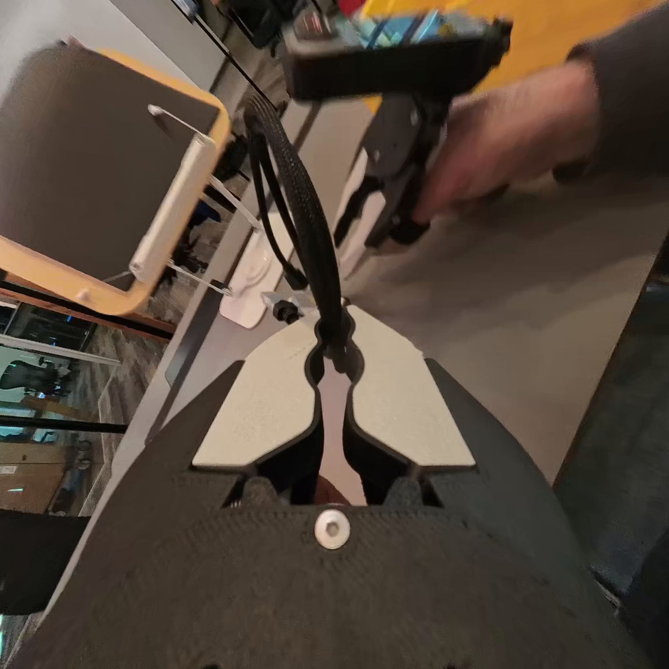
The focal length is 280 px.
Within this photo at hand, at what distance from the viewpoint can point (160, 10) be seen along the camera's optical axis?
4097mm

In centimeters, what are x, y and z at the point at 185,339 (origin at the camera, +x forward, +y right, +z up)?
(65.3, -34.8, -1.1)

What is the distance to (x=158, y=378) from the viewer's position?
686 millimetres

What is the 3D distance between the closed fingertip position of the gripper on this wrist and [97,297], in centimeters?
39.6

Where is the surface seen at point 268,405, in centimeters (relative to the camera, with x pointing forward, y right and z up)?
(7.7, -1.8, -1.9)

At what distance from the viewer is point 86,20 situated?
305.3 centimetres

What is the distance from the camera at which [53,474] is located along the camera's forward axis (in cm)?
283.8

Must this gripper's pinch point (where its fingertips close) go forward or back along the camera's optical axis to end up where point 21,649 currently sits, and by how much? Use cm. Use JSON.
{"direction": "back", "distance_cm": 10.3}

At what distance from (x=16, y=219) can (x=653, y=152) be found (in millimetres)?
665

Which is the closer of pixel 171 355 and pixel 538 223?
pixel 538 223

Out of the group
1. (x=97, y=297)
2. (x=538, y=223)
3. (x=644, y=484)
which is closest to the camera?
(x=644, y=484)

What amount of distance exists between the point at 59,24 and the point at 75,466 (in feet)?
15.20

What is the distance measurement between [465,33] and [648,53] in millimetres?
101

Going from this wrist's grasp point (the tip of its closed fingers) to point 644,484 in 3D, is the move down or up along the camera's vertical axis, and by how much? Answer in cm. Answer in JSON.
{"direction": "down", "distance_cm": 10.0}

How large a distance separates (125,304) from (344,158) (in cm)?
40.0

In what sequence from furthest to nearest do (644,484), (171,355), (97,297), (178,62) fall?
(178,62) → (171,355) → (97,297) → (644,484)

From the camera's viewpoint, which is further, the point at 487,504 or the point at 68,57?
the point at 68,57

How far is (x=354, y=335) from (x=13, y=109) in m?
0.67

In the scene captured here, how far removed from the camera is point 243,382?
3.34 inches

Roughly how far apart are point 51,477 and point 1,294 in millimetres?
2023

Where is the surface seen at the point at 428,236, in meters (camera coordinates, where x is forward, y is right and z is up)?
(0.302, 0.101, 0.106)

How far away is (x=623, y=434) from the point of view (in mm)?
188

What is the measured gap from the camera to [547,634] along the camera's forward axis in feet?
0.13

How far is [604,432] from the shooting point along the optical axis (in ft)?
0.64

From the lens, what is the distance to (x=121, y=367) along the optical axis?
357.2 cm

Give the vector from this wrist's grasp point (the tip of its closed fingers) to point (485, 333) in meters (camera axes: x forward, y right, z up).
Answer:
(0.089, 0.125, -0.009)

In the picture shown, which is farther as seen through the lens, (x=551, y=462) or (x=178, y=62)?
(x=178, y=62)
